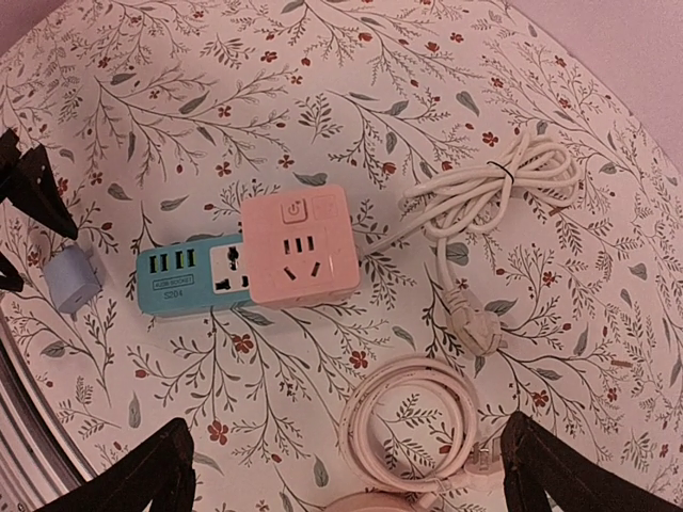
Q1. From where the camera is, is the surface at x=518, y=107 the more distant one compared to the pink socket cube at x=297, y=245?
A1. yes

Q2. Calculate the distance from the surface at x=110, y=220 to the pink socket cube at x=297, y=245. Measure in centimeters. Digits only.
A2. 20.6

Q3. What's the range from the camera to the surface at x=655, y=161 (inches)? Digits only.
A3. 13.3

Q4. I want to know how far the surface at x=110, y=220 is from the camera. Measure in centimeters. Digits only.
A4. 28.0

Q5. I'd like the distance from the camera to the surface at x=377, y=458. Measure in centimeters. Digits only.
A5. 24.6

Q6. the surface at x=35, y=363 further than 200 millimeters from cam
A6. yes

